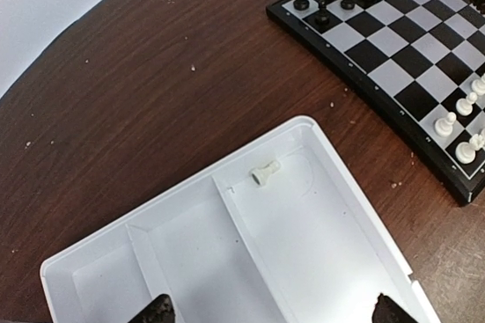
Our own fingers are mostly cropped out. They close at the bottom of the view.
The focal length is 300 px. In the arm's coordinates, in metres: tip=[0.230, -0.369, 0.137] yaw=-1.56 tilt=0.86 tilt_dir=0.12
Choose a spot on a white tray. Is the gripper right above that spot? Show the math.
White tray: at (274, 272)
Where the gripper would land: (293, 299)
Offset right in the image ~ -0.015 m
Offset up in the image ~ 0.020 m
Image right, in the arm's axes = (cos(yaw), sin(yaw)) = (cos(-1.56), sin(-1.56)) = (0.011, -1.000)
Image up, in the arm's axes = (-sin(yaw), cos(yaw)) = (1.000, 0.011)
Move = offset right * image right + offset up * image up = -0.015 * (0.011, -1.000) + 0.020 * (1.000, 0.011) = (0.020, 0.015) m
Goal = tip + move = (0.230, -0.369) + (0.020, 0.015) = (0.250, -0.354) m
Distance to move = sqrt(0.020**2 + 0.015**2) = 0.025 m
Lined up (within 0.02 m)? 0.025 >= 0.02, so no
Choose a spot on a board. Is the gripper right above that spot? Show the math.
Board: at (410, 49)
Where the gripper would land: (293, 299)
Offset right in the image ~ 0.122 m
Offset up in the image ~ 0.213 m
Image right, in the arm's axes = (cos(yaw), sin(yaw)) = (cos(-1.56), sin(-1.56)) = (0.011, -1.000)
Image up, in the arm's axes = (-sin(yaw), cos(yaw)) = (1.000, 0.011)
Move = offset right * image right + offset up * image up = 0.122 * (0.011, -1.000) + 0.213 * (1.000, 0.011) = (0.214, -0.120) m
Goal = tip + move = (0.230, -0.369) + (0.214, -0.120) = (0.444, -0.489) m
Distance to move = sqrt(0.214**2 + (-0.120)**2) = 0.245 m
Lined up (within 0.02 m)? 0.245 >= 0.02, so no
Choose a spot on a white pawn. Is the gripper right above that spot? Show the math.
White pawn: at (444, 124)
Where the gripper would land: (293, 299)
Offset right in the image ~ 0.127 m
Offset up in the image ~ 0.124 m
Image right, in the arm's axes = (cos(yaw), sin(yaw)) = (cos(-1.56), sin(-1.56)) = (0.011, -1.000)
Image up, in the arm's axes = (-sin(yaw), cos(yaw)) = (1.000, 0.011)
Move = offset right * image right + offset up * image up = 0.127 * (0.011, -1.000) + 0.124 * (1.000, 0.011) = (0.125, -0.126) m
Goal = tip + move = (0.230, -0.369) + (0.125, -0.126) = (0.355, -0.495) m
Distance to move = sqrt(0.125**2 + (-0.126)**2) = 0.177 m
Lined up (within 0.02 m)? 0.177 >= 0.02, so no
